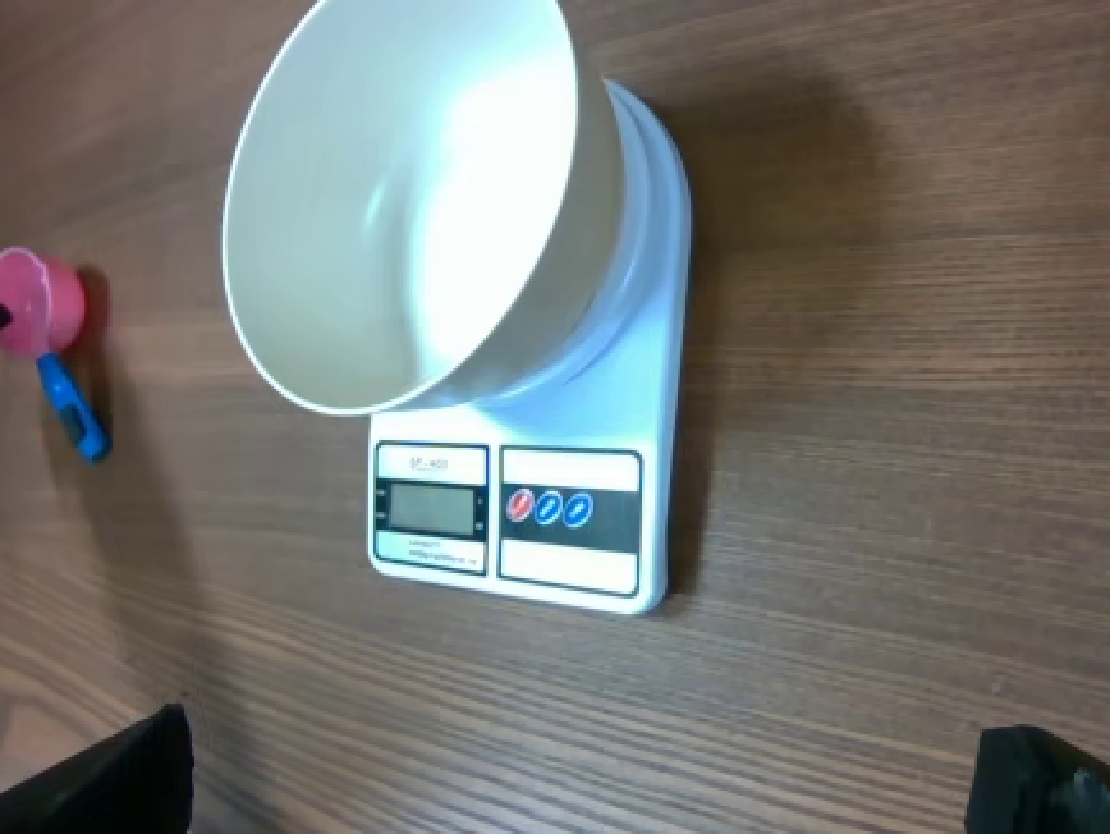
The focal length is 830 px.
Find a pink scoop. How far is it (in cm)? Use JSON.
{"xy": [31, 282], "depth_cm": 57.0}
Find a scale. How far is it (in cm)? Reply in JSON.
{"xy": [520, 477], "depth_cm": 34.0}
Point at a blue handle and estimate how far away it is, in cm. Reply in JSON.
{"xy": [88, 438], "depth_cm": 54.5}
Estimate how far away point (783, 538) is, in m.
0.301
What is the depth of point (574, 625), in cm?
34.5
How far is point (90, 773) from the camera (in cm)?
7.6
